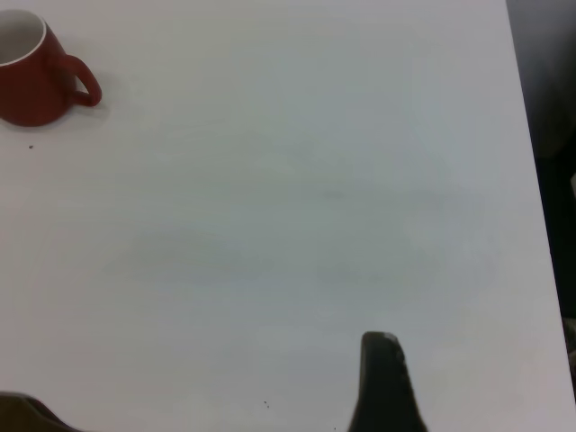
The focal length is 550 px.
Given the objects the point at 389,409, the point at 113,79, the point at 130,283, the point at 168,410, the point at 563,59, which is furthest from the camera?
the point at 563,59

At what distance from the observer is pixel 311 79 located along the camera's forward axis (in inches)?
24.41

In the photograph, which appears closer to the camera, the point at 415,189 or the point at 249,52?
the point at 415,189

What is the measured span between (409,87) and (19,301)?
17.83 inches

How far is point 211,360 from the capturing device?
0.464m

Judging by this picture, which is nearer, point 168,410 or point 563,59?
point 168,410

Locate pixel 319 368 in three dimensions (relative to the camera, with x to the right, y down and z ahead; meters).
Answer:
(0.031, 0.125, 0.462)

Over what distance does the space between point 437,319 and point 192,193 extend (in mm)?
261

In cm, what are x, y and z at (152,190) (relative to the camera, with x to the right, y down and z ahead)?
(-13.0, -3.0, 54.6)

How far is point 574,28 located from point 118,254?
880mm

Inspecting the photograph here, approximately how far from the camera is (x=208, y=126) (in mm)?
586

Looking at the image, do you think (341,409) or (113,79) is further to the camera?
(113,79)

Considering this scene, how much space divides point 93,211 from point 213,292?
14.8cm

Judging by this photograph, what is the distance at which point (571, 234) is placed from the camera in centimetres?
101.2

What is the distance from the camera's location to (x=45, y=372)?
18.03 inches

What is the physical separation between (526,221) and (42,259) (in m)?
0.458

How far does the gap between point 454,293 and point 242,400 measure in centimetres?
20.9

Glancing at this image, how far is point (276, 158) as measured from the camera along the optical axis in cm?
56.6

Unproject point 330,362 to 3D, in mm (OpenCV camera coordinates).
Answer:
(40, 120, 464)

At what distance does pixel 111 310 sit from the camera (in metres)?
0.484

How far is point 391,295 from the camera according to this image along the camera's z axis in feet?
1.621

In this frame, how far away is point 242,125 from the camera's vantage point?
0.587 m

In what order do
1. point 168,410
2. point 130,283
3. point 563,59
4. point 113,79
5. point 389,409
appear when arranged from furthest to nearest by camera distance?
point 563,59 > point 113,79 > point 130,283 > point 168,410 > point 389,409
